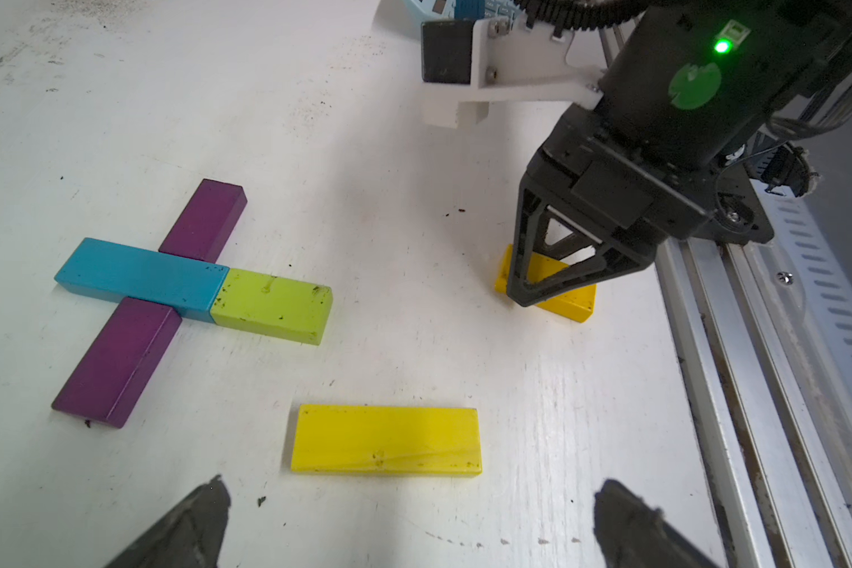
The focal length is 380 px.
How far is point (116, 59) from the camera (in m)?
0.34
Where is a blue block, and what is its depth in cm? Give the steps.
Location: (108, 270)
Edges: (66, 262), (217, 294)
Apparent size = √((217 − 66)² + (294 − 262)²) = 154 px
Real size ≈ 9.1 cm
Depth = focal length × real size ÷ apparent size = 380 × 9.1 ÷ 154 = 22.5 cm
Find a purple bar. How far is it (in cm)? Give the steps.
Location: (201, 230)
Edges: (186, 257), (225, 184)
Apparent size = √((225 − 186)² + (257 − 184)²) = 83 px
Real size ≈ 5.5 cm
Depth = focal length × real size ÷ apparent size = 380 × 5.5 ÷ 83 = 25.2 cm
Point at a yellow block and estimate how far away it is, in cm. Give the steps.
Location: (350, 440)
Edges: (294, 438), (479, 442)
Apparent size = √((479 − 294)² + (442 − 438)²) = 185 px
Real size ≈ 8.9 cm
Depth = focal length × real size ÷ apparent size = 380 × 8.9 ÷ 185 = 18.3 cm
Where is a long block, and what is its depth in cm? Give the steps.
Location: (279, 307)
Edges: (218, 295), (327, 317)
Apparent size = √((327 − 218)² + (317 − 295)²) = 111 px
Real size ≈ 6.3 cm
Depth = focal length × real size ÷ apparent size = 380 × 6.3 ÷ 111 = 21.6 cm
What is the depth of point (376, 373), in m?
0.21
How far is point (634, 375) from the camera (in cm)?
22.4
